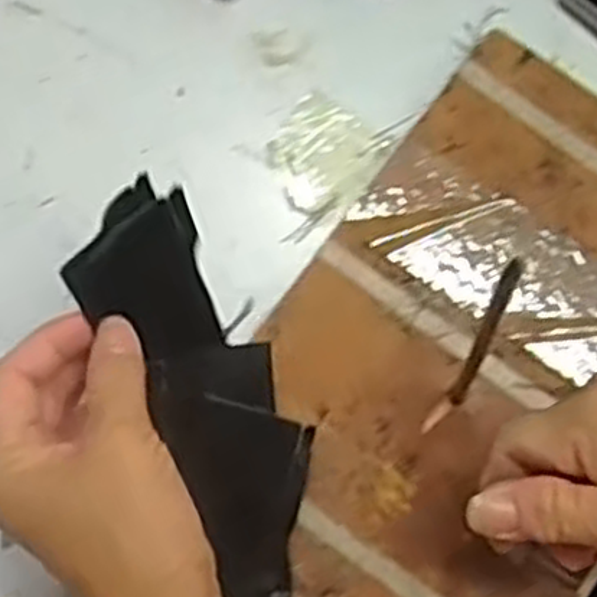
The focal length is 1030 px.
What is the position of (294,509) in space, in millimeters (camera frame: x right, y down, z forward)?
(-1, 87, 424)

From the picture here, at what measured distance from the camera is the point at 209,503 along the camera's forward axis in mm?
414

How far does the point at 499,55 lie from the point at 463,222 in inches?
3.31

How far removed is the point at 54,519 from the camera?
12.89 inches

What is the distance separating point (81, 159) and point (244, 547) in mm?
198

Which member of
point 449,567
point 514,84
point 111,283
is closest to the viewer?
point 111,283

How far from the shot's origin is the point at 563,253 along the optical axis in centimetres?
45.7

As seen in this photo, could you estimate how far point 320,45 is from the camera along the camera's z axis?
49.9cm

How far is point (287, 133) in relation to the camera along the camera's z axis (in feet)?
1.61

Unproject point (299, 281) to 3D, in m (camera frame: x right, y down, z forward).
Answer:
(0.001, -0.007, 0.463)

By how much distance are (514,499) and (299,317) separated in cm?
15.8

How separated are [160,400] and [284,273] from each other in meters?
0.10

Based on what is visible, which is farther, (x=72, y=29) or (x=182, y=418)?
(x=72, y=29)

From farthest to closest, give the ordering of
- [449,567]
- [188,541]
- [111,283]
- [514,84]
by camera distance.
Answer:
[514,84], [449,567], [111,283], [188,541]

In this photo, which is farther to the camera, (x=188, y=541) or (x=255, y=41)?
(x=255, y=41)

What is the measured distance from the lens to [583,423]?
0.32m

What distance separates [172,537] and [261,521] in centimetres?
9.6

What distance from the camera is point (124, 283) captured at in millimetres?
378

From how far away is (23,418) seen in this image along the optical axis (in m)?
0.35

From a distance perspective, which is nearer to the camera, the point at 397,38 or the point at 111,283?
the point at 111,283

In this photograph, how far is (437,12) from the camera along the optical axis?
1.608 ft

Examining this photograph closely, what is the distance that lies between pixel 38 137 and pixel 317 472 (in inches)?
8.11

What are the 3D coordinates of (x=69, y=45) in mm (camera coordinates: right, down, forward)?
(-109, -121, 505)
